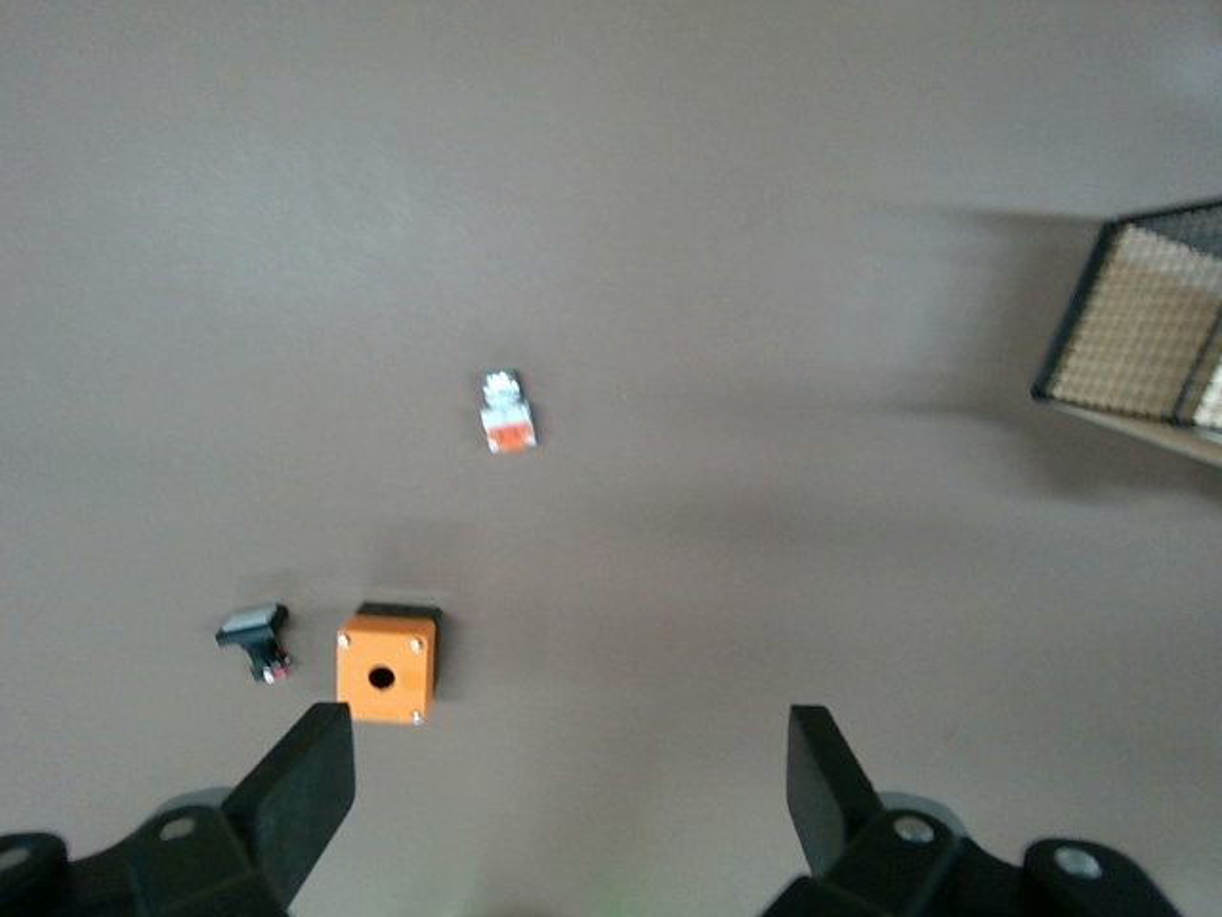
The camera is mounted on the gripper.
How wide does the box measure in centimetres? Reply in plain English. About 7.9 cm across.
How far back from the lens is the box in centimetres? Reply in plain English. 59.3 cm.
